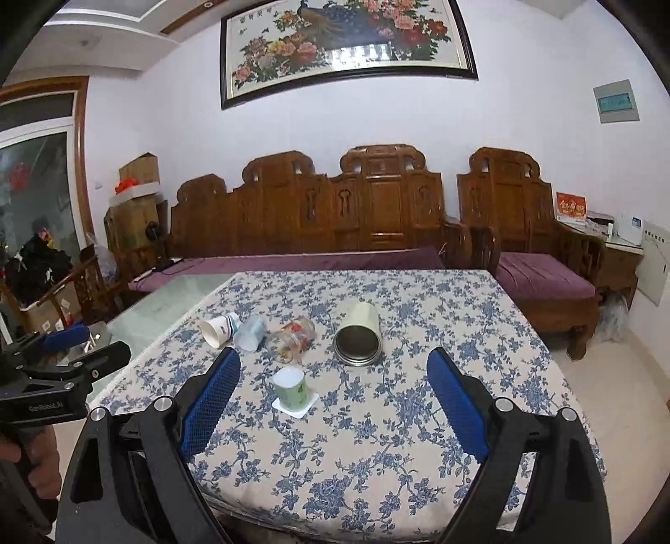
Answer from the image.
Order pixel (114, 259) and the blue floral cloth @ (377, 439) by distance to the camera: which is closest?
The blue floral cloth @ (377, 439)

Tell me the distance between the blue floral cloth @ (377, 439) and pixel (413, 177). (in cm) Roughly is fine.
Approximately 144 centimetres

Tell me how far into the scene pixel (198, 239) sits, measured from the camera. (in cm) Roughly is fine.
Approximately 185 centimetres

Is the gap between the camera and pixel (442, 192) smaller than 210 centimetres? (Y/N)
Y

